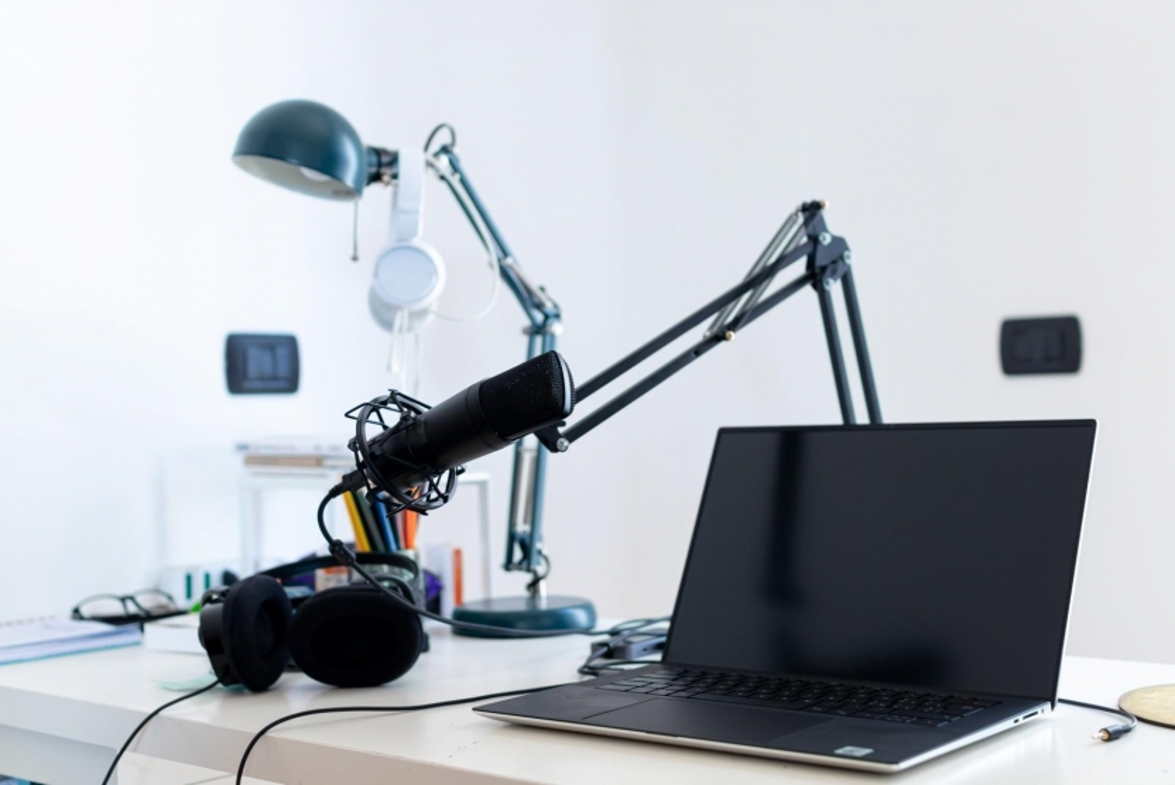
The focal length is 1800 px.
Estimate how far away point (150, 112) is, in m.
1.934
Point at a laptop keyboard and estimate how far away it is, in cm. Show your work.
Pixel: (807, 696)
Endpoints: (598, 688), (999, 702)
Span in the image = sqrt((999 - 598)^2 + (702 - 688)^2) = 401 px
Real span: about 28.1 cm
Depth = focal length * real span / span in the image = 1800 * 28.1 / 401 = 126.1 cm
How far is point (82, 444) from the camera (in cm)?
186.0
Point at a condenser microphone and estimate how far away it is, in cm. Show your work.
Pixel: (473, 422)
Endpoints: (367, 475), (569, 376)
Span in the image = sqrt((569 - 367)^2 + (475 - 376)^2) = 225 px
Real span: about 15.9 cm
Depth = focal length * real span / span in the image = 1800 * 15.9 / 225 = 127.2 cm
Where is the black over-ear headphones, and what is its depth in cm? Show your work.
Pixel: (315, 627)
Endpoints: (199, 636), (420, 621)
Span in the image = sqrt((420 - 199)^2 + (636 - 621)^2) = 222 px
Real span: about 17.5 cm
Depth = focal length * real span / span in the image = 1800 * 17.5 / 222 = 141.9 cm
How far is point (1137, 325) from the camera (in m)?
2.050
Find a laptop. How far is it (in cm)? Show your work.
Pixel: (860, 599)
Endpoints: (483, 713), (1085, 501)
Span in the image = sqrt((1085 - 483)^2 + (713 - 501)^2) = 638 px
Real span: about 46.5 cm
Depth = focal length * real span / span in the image = 1800 * 46.5 / 638 = 131.2 cm
